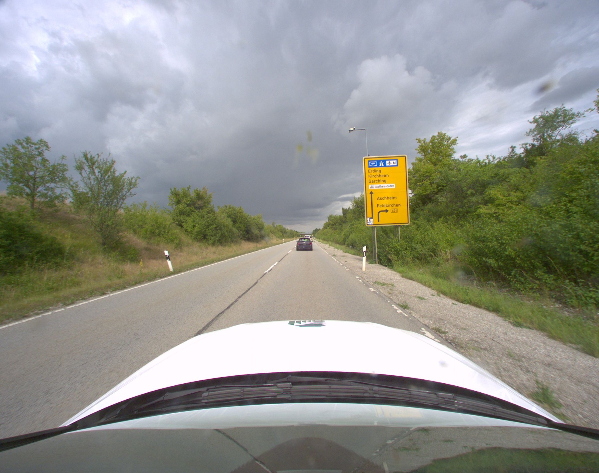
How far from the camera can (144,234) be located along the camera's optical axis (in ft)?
52.5

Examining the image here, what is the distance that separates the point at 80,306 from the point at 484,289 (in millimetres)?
9985

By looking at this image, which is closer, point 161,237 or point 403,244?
point 403,244

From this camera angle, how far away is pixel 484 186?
1144 centimetres

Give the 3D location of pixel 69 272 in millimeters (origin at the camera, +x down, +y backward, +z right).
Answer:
(1466, -8961, -9355)

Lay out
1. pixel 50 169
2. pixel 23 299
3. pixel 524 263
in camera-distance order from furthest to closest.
pixel 50 169 → pixel 23 299 → pixel 524 263

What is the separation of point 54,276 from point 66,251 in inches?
73.0

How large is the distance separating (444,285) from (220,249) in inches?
841

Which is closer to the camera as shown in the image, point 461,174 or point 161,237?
point 461,174

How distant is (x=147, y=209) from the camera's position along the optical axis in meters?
18.4

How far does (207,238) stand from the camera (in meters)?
23.8

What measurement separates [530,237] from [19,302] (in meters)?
13.2

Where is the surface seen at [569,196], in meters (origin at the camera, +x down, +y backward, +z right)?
(-0.97, -5.77, 6.85)

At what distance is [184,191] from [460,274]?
24.8 metres

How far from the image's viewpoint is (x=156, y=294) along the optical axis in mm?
5995

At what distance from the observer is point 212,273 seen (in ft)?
31.0

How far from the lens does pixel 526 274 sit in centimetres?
572

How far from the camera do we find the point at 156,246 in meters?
15.8

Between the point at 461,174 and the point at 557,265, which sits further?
the point at 461,174

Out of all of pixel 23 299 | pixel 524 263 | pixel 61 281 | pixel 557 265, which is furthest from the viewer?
pixel 61 281

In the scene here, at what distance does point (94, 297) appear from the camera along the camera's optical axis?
19.4 feet

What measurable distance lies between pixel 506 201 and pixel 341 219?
141 ft

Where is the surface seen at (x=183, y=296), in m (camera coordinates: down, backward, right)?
(1.59, -5.90, -3.17)
